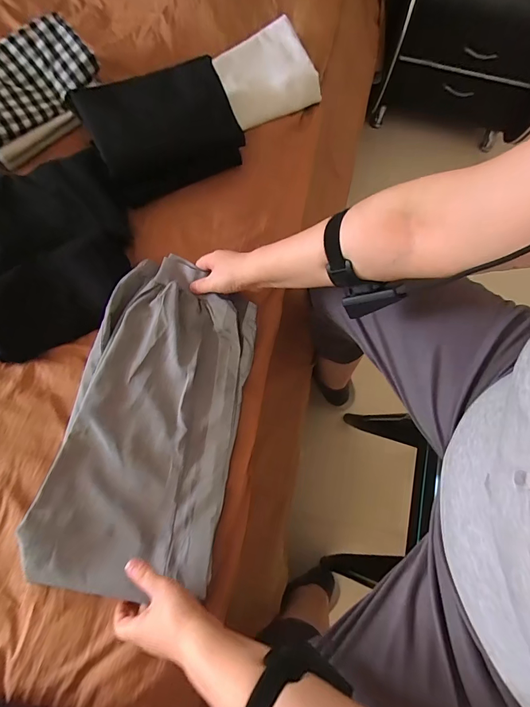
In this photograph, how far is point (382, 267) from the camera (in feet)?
1.29

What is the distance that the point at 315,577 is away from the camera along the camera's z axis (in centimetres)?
84.8

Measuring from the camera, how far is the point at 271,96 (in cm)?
77.0

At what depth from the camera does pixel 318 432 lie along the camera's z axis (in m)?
0.97

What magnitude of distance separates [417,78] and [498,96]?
277mm

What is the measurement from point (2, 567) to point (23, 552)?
0.06m

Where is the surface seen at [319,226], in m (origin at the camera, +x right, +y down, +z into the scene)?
(0.062, -0.144, 0.421)

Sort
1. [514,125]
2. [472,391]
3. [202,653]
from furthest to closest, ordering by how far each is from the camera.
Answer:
[514,125], [472,391], [202,653]

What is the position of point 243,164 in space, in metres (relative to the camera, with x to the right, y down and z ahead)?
(-0.040, -0.348, 0.681)

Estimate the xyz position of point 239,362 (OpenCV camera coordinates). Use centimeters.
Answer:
(-4.0, 1.4, 57.7)

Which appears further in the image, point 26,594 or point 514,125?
point 514,125

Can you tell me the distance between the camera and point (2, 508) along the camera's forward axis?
497mm

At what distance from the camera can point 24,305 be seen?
1.787 ft

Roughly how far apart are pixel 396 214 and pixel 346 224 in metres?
0.05

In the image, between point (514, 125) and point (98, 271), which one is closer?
point (98, 271)

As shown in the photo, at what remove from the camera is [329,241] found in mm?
408

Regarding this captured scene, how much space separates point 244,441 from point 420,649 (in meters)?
0.32

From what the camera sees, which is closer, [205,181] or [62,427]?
[62,427]

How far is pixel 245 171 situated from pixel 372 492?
79.7 centimetres

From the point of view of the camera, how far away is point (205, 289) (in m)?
0.56

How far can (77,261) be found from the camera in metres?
0.56

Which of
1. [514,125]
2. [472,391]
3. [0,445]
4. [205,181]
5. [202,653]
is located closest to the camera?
[202,653]

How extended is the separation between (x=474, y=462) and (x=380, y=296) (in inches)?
7.83
